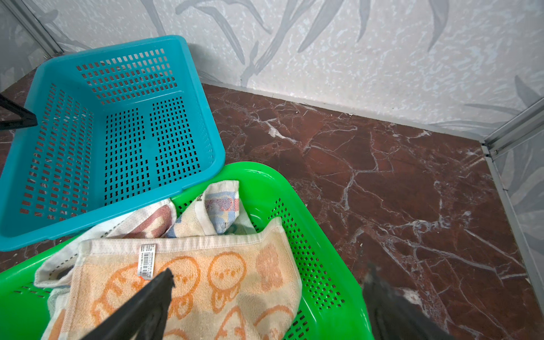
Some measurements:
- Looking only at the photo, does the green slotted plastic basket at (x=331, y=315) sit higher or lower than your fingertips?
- Lower
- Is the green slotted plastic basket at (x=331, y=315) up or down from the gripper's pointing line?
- Down
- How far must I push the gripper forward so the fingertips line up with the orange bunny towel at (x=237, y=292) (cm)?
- About 8.1cm
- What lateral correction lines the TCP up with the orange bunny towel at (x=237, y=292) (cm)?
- Left 3.1cm
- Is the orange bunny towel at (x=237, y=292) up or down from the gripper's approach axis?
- Down
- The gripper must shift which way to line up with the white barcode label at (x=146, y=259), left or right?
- Left
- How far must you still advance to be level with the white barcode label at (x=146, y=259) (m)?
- About 0.089m
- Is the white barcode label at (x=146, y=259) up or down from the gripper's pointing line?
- Down
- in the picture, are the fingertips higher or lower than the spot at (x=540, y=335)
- Higher
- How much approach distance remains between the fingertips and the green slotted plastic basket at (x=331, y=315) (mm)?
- About 61mm
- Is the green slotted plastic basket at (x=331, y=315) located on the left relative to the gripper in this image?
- No
